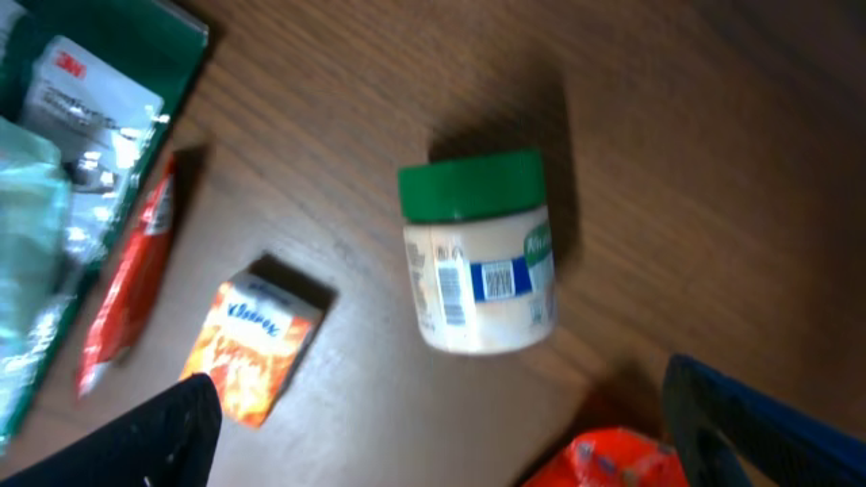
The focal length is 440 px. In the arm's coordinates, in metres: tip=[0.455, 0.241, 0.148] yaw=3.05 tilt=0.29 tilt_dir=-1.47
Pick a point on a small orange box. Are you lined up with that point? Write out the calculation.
Small orange box: pixel (260, 322)
Spot straight below the gripper: (442, 291)
Error right in the image: about -0.096 m
Error up in the image: about -0.028 m
Image right, in the arm's axes = (cos(yaw), sin(yaw)) = (cos(3.05), sin(3.05)) = (-0.996, 0.091)
Image up, in the arm's axes = (-sin(yaw), cos(yaw)) = (-0.091, -0.996)
Move = error right * image right + error up * image up = -0.096 * (-0.996, 0.091) + (-0.028) * (-0.091, -0.996) = (0.098, 0.019) m
New position = tip + move = (0.455, 0.241) + (0.098, 0.019) = (0.553, 0.260) m
Length of the move = sqrt(0.098^2 + 0.019^2) = 0.100 m
Lined up (within 0.02 m)? 0.100 >= 0.02, so no
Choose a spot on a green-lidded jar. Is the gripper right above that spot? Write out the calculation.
Green-lidded jar: pixel (474, 198)
Spot straight below the gripper: (442, 291)
Error right in the image: about 0.012 m
Error up in the image: about 0.039 m
Image right, in the arm's axes = (cos(yaw), sin(yaw)) = (cos(3.05), sin(3.05)) = (-0.996, 0.091)
Image up, in the arm's axes = (-sin(yaw), cos(yaw)) = (-0.091, -0.996)
Move = error right * image right + error up * image up = 0.012 * (-0.996, 0.091) + 0.039 * (-0.091, -0.996) = (-0.016, -0.038) m
New position = tip + move = (0.455, 0.241) + (-0.016, -0.038) = (0.439, 0.203) m
Length of the move = sqrt((-0.016)^2 + (-0.038)^2) = 0.041 m
Lined up (within 0.02 m)? 0.041 >= 0.02, so no
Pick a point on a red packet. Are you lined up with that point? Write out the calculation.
Red packet: pixel (125, 310)
Spot straight below the gripper: (442, 291)
Error right in the image: about -0.175 m
Error up in the image: about -0.024 m
Image right, in the arm's axes = (cos(yaw), sin(yaw)) = (cos(3.05), sin(3.05)) = (-0.996, 0.091)
Image up, in the arm's axes = (-sin(yaw), cos(yaw)) = (-0.091, -0.996)
Move = error right * image right + error up * image up = -0.175 * (-0.996, 0.091) + (-0.024) * (-0.091, -0.996) = (0.176, 0.008) m
New position = tip + move = (0.455, 0.241) + (0.176, 0.008) = (0.631, 0.249) m
Length of the move = sqrt(0.176^2 + 0.008^2) = 0.176 m
Lined up (within 0.02 m)? 0.176 >= 0.02, so no
